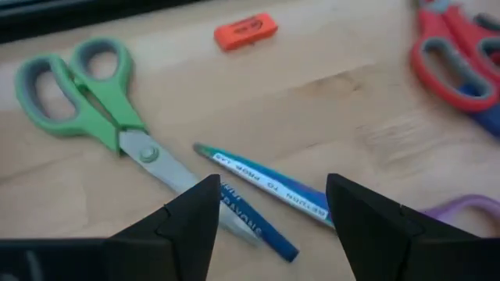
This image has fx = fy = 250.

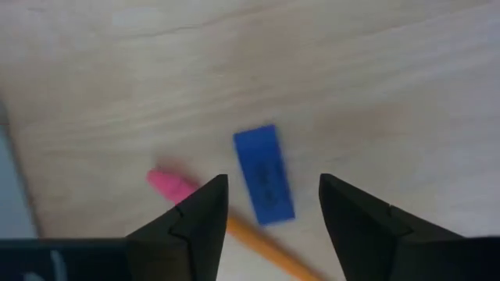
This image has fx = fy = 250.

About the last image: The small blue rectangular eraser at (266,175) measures 2.0 cm across.
